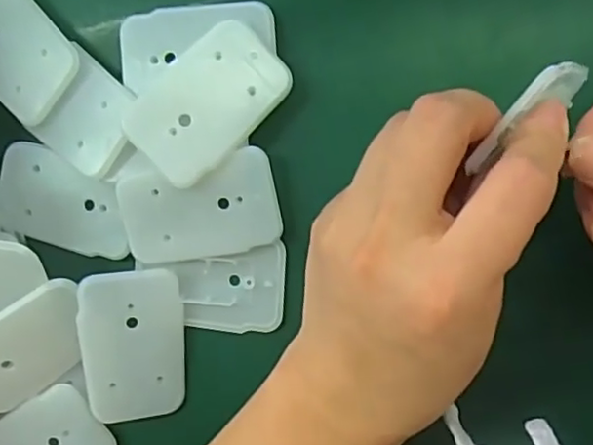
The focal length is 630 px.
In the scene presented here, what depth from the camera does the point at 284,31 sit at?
0.270 meters

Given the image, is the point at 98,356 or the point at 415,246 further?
the point at 98,356

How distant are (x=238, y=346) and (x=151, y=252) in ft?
0.192

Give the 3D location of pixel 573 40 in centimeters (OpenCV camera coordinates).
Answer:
(11.4, -7.5, 26.0)

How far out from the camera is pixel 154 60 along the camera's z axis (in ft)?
0.897

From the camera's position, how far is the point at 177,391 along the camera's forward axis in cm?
29.3

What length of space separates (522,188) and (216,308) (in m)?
0.160

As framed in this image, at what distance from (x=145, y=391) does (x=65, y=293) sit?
59 millimetres

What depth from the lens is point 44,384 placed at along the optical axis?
0.290 metres

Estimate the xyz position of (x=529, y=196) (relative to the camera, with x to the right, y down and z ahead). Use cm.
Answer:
(6.2, -0.7, 16.8)

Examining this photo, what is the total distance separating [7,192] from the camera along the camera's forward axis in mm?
283

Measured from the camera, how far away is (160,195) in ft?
0.898

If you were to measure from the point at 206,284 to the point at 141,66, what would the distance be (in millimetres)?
100

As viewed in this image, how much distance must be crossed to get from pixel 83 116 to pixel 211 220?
7.2cm

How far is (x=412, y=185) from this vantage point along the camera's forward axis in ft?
0.568

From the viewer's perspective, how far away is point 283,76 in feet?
0.871

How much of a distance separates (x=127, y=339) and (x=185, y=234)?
0.053 meters

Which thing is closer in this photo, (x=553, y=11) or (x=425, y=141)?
(x=425, y=141)

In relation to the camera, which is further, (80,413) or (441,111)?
(80,413)

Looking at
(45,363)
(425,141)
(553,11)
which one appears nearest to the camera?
(425,141)

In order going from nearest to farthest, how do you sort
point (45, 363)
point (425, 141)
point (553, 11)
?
point (425, 141)
point (553, 11)
point (45, 363)

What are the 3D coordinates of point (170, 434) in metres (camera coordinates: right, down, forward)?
(-0.059, 0.100, 0.296)

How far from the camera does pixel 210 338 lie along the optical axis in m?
0.290
